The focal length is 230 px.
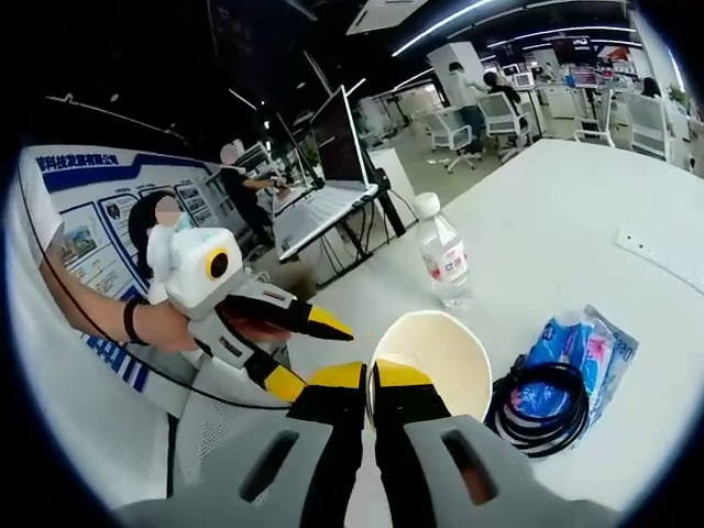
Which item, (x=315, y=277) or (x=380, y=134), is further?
(x=380, y=134)

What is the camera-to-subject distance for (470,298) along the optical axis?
32.8cm

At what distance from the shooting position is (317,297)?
1.754 feet

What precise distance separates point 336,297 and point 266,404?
0.275 m

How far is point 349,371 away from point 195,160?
519.4 cm

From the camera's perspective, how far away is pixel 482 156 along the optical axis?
2777mm

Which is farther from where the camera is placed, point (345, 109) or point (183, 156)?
point (183, 156)

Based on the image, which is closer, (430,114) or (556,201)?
(556,201)

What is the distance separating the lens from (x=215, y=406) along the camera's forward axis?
0.698ft

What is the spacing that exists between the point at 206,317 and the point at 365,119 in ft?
18.421

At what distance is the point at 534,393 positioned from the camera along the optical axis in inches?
6.25

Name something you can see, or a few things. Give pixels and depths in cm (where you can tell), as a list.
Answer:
- white power strip [644,248]
- black cable coil [539,402]
- cup [440,347]: 11.8 cm
- blue packet [581,350]
- clear water bottle [444,259]
- stand [353,244]

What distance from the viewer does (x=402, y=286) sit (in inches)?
16.97

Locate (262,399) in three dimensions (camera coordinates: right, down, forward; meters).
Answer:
(-0.153, 0.217, 0.279)

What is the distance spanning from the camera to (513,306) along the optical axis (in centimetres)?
27.6

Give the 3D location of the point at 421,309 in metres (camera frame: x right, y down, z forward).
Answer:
(0.095, 0.085, 0.362)

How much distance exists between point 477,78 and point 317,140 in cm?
309.0

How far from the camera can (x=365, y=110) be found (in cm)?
464.5
